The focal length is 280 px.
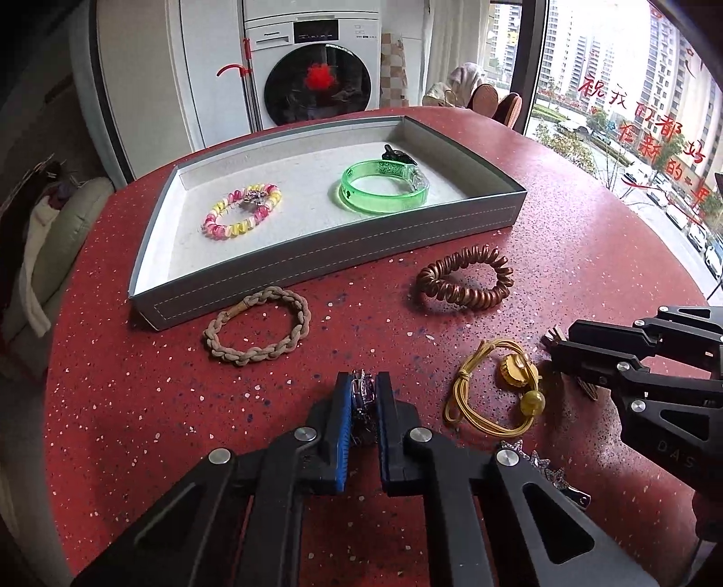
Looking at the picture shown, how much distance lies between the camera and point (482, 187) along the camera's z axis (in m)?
0.230

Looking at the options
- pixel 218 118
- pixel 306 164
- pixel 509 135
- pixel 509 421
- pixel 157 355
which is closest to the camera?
pixel 509 421

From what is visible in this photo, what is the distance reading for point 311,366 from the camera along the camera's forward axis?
0.137 metres

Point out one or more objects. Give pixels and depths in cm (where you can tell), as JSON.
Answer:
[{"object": "brown coil hair tie", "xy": [466, 282]}, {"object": "green bangle", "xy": [384, 188]}, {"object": "tan braided bracelet", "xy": [258, 325]}, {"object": "grey tray", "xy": [362, 246], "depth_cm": 16.4}, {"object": "washing machine", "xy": [316, 68]}]

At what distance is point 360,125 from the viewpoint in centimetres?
28.8

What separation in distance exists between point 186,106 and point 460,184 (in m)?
1.026

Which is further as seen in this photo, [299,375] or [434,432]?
[299,375]

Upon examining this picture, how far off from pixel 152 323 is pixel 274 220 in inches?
4.73

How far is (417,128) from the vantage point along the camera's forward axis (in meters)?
0.284

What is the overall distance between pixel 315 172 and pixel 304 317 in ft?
0.591

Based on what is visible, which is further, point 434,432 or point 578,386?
point 578,386

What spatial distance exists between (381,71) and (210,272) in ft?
4.783

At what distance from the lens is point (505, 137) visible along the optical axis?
0.381 meters

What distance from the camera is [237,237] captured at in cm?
19.3

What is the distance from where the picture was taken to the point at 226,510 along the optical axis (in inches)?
1.97

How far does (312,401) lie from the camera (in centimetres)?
12.6

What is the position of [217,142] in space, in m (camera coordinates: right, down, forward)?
(-0.675, -0.759, 0.977)

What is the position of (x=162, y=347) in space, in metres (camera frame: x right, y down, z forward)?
(-0.127, 0.025, 0.141)
